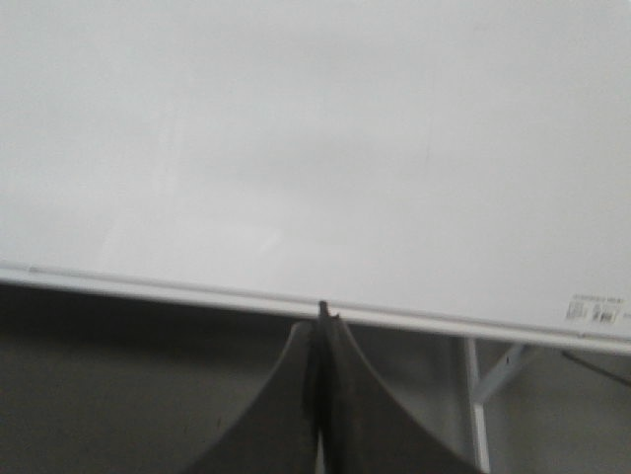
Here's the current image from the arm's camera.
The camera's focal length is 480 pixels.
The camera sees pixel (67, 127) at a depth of 0.408 m.
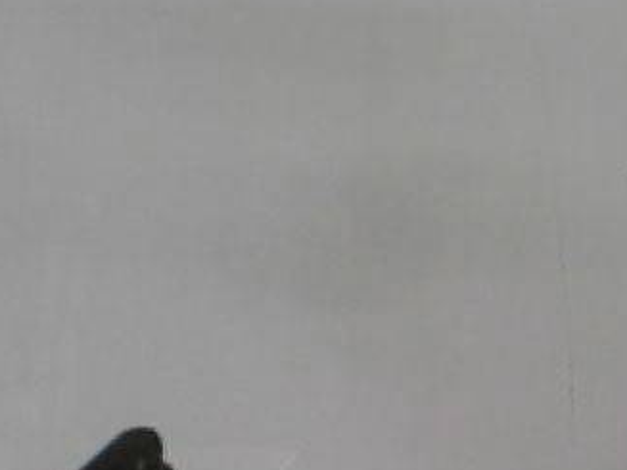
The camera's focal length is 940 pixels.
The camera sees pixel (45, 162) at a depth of 0.371 m.
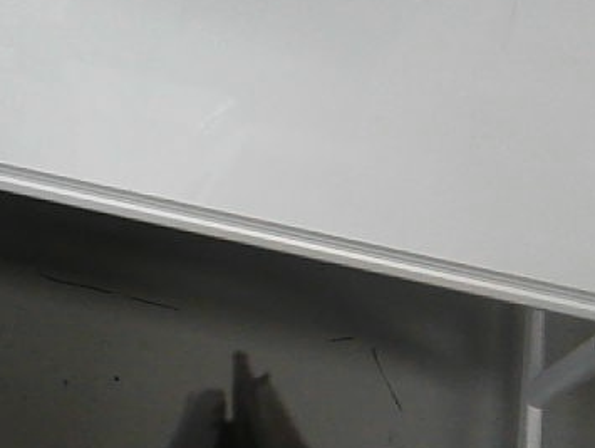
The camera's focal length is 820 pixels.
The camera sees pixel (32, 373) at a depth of 1.075 m.
